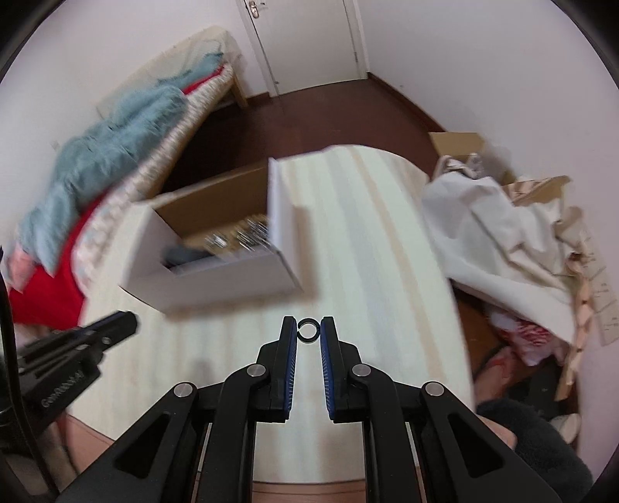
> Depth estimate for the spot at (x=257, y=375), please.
Depth: 2.9 in.
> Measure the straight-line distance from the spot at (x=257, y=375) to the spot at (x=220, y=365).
approx 6.2 in
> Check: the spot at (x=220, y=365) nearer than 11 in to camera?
yes
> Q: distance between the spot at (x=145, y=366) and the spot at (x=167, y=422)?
It comes to 9.4 in.
